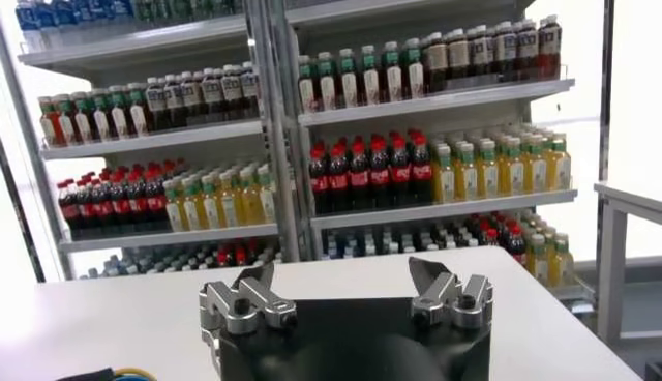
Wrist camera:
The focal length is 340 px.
> In three-dimensional space, how far apart are the spot at pixel (362, 86) and the spot at pixel (443, 125)?
0.44 metres
> In three-dimensional space, how far apart are the spot at pixel (149, 292) and the spot at pixel (643, 239)?
2.02 metres
> In three-dimensional space, how far apart are the spot at pixel (58, 150) and the spot at pixel (610, 49)?
1.83 metres
> Which is the more distant of the spot at pixel (443, 125) and the spot at pixel (149, 292)?
the spot at pixel (443, 125)
